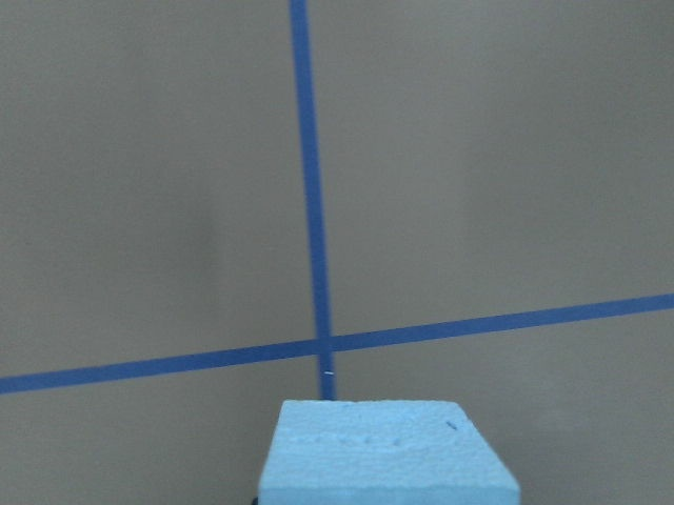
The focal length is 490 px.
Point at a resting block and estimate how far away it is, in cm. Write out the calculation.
Location: (392, 451)
Opposite edges: (270, 452), (494, 452)
Apparent span = 494 − 270 = 224 px
True span ≈ 5.2 cm
Depth = focal length × true span ÷ apparent span = 490 × 5.2 ÷ 224 = 11.4 cm
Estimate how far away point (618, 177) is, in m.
0.300
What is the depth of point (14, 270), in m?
0.272
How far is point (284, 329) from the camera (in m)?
0.290
